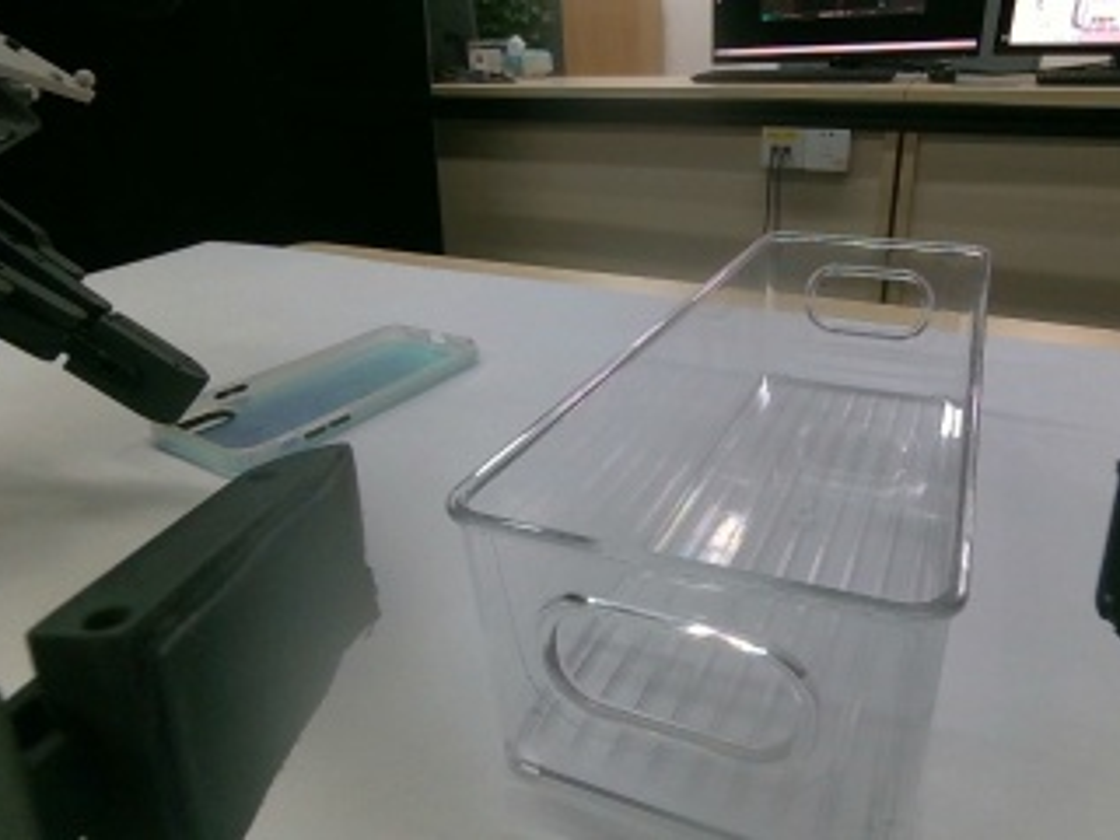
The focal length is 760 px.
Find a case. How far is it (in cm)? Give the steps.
Location: (330, 397)
Opposite edges: (173, 453), (463, 340)
Span in the image = sqrt((463 - 173)^2 + (453 - 340)^2) = 311 px
Actual span ≈ 15.6 cm
Distance from the camera = focal length * actual span / span in the image = 760 * 15.6 / 311 = 38.1 cm
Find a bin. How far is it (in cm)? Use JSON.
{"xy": [761, 435], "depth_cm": 32.8}
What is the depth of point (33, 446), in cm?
34.0
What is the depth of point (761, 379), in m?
0.371
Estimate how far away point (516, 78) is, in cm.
200.4
